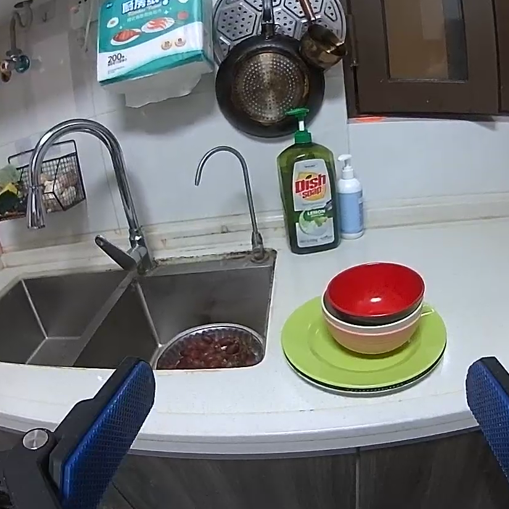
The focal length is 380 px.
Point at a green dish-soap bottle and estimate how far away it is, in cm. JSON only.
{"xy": [306, 167], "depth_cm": 69.9}
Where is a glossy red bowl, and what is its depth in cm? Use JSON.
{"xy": [381, 293], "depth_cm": 49.5}
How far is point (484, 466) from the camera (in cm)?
44.5
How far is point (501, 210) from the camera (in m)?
0.858
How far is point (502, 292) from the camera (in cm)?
56.4
